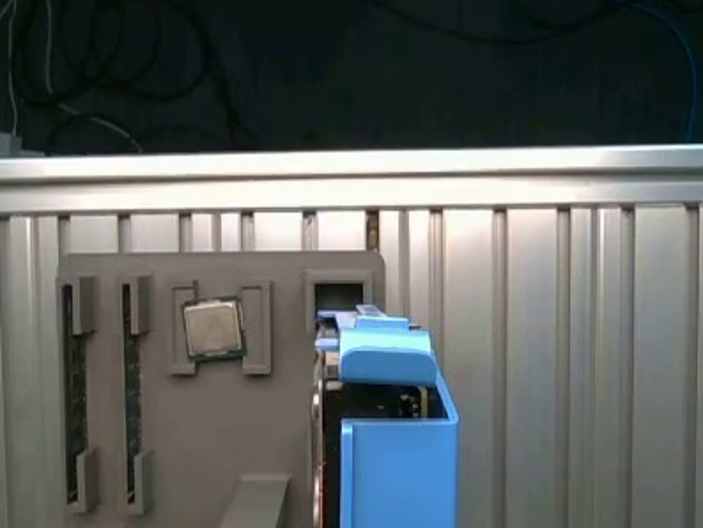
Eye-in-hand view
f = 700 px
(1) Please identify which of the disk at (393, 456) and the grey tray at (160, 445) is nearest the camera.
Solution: the disk
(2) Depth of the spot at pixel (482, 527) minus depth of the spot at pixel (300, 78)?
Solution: -84.8cm
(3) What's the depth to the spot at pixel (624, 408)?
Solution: 44.5cm
